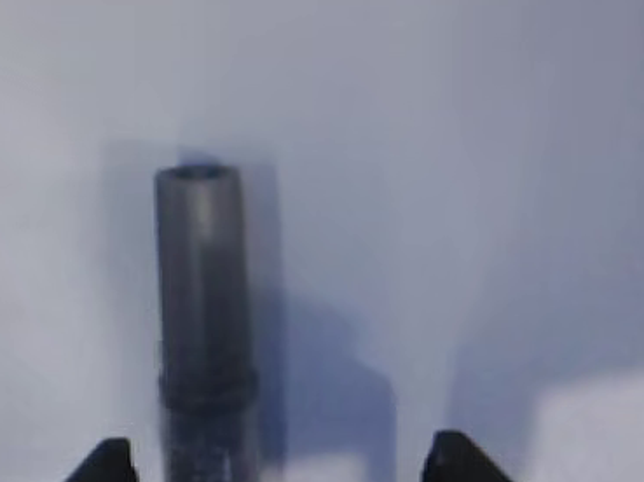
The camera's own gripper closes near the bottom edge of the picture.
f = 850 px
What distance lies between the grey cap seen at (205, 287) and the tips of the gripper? ~0.028m
